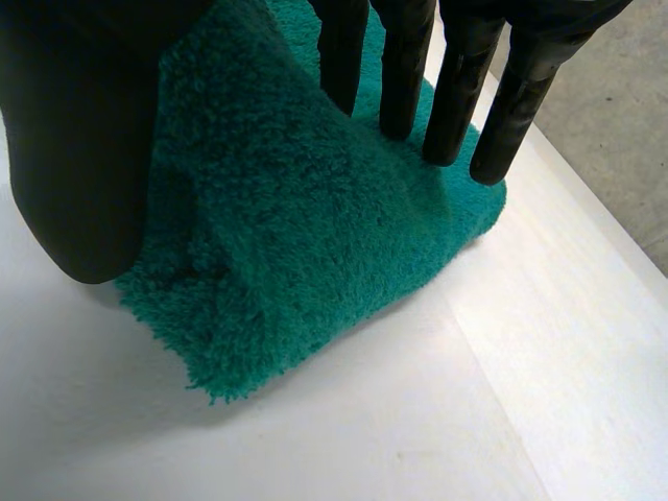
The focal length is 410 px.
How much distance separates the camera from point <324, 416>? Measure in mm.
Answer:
Approx. 119 millimeters.
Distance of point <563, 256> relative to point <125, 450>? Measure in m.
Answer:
Approx. 0.34 meters.
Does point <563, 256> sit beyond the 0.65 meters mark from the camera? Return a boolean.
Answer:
False
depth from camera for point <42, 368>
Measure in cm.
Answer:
Approx. 9 centimeters.
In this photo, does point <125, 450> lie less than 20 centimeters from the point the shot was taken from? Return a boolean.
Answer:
True
